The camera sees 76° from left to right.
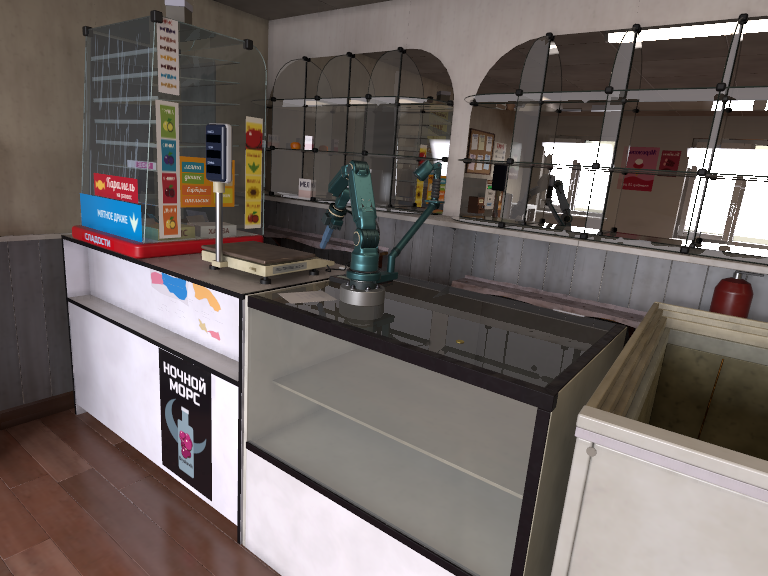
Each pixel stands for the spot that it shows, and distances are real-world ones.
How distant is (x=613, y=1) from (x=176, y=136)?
72.72 inches

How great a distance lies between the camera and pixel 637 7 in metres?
1.94

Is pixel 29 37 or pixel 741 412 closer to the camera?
pixel 741 412

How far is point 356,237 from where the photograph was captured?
5.098 feet

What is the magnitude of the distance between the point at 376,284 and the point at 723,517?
43.65 inches

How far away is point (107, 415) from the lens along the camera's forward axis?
2361 mm

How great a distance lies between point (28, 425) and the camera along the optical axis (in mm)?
2458

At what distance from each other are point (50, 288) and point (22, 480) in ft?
2.97

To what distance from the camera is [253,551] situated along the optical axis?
5.800 feet

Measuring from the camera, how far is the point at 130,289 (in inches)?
88.82

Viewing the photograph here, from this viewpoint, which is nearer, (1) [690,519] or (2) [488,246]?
(1) [690,519]

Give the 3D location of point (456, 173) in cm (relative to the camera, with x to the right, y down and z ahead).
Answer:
(36.9, -58.3, 250.9)

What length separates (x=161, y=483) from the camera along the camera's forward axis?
210.9 cm

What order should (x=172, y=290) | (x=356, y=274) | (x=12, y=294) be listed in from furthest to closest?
(x=12, y=294) > (x=172, y=290) > (x=356, y=274)

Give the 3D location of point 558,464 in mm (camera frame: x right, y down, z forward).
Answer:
(414, 419, 1169)

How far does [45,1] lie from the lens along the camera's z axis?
221.0cm

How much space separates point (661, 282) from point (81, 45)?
9.327 ft

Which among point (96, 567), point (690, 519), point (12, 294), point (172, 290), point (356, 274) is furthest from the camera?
point (12, 294)

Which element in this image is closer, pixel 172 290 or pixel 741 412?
pixel 741 412

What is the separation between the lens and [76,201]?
2.47 m

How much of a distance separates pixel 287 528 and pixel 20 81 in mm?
2227

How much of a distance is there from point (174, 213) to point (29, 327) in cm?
105.9

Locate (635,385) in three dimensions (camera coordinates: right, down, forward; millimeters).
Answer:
(591, 229, 1157)
